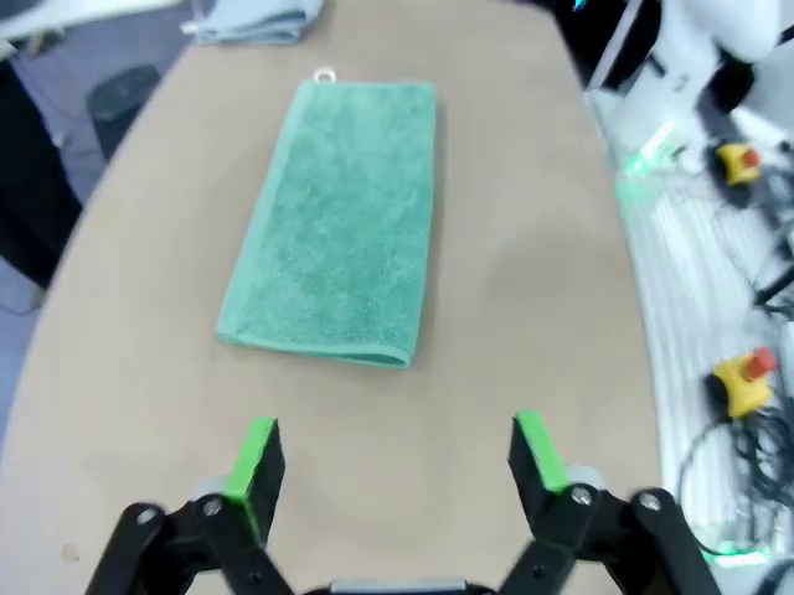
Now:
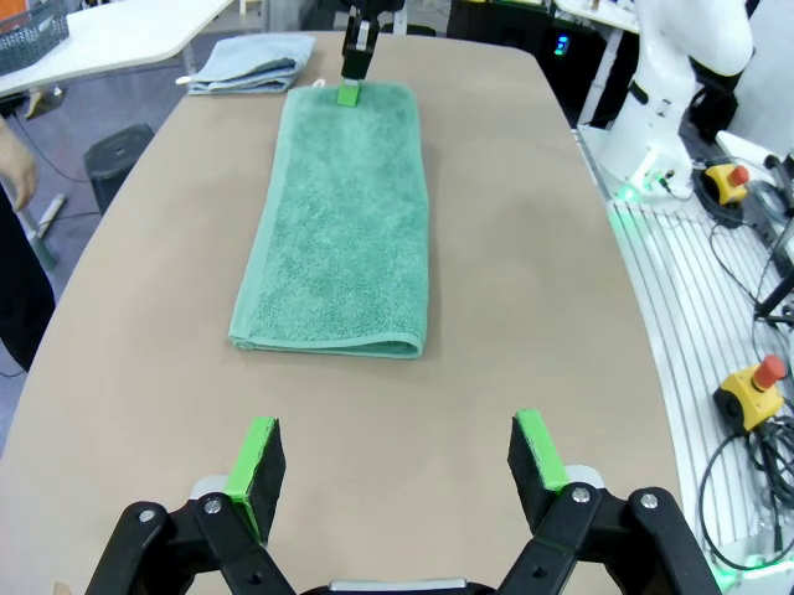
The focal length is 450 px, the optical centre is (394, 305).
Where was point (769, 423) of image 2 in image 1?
[755, 413]
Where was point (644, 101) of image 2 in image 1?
[661, 74]
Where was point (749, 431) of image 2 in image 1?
[734, 419]
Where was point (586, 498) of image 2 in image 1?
on the gripper
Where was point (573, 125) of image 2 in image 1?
[585, 87]
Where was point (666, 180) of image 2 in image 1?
[677, 154]
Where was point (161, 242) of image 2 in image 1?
[165, 202]
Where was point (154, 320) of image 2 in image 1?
[158, 284]
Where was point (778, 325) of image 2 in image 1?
[773, 314]
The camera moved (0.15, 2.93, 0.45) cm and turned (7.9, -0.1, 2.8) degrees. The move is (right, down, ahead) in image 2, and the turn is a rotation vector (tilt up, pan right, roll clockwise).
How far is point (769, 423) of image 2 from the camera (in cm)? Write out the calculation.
Same point in image 1: (755, 413)
Lens distortion: too large to triangulate
Depth by eye ≈ 44.4 cm
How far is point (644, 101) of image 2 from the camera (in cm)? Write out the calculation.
Same point in image 1: (661, 74)
Lens distortion: too large to triangulate
Depth by eye ≈ 63.1 cm
